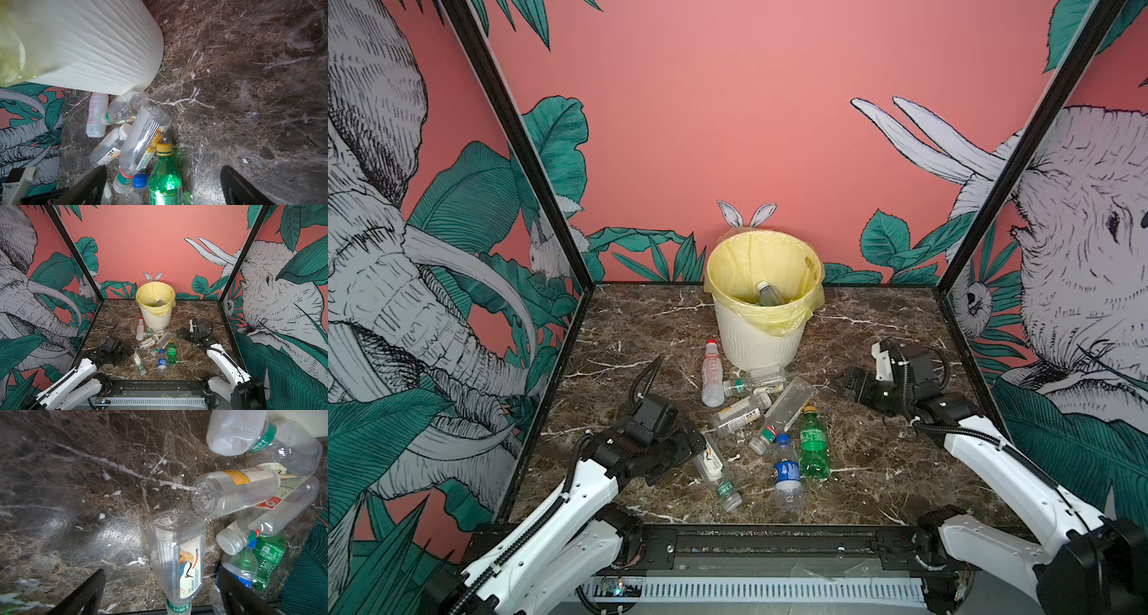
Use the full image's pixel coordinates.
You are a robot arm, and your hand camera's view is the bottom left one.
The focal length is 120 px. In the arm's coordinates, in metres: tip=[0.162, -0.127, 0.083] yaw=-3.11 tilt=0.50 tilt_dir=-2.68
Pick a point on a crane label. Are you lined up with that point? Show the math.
Crane label: at (190, 568)
Spot straight below the gripper: (137, 535)
Gap right in the image ~ 0.040 m
Gap up in the image ~ -0.018 m
Image right, in the arm's axes = (cos(yaw), sin(yaw)) = (cos(-3.11), sin(-3.11)) = (-1.000, -0.032)
Image up, in the arm's axes = (-sin(yaw), cos(yaw)) = (0.032, -1.000)
Move = gap right * image right + gap up * image up = 0.040 * (-1.000, -0.032) + (-0.018) * (0.032, -1.000) = (-0.041, 0.017) m
Target = tip + move = (0.162, -0.127) + (-0.041, 0.017) = (0.121, -0.110) m
Length of the move = sqrt((-0.041)**2 + 0.017**2) = 0.044 m
Lined up (within 0.02 m)? 0.044 >= 0.02, so no
